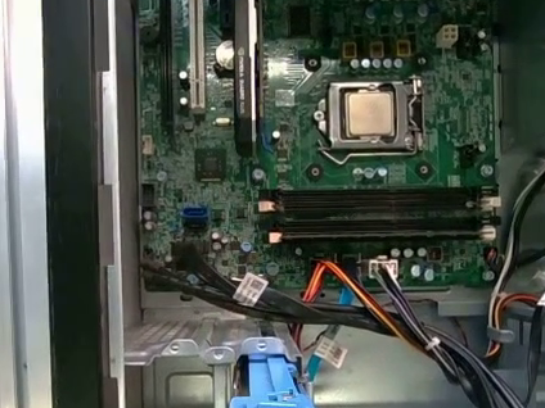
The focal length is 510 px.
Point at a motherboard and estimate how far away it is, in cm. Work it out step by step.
Position in the image: (316, 89)
Edge pixels: (140, 122), (495, 122)
Size in pixels = 495 - 140 = 355 px
Real size: about 24.2 cm
Depth = focal length * real size / size in pixels = 510 * 24.2 / 355 = 34.8 cm
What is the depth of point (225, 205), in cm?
34.6
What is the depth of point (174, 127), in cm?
34.4
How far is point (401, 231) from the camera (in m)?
0.340
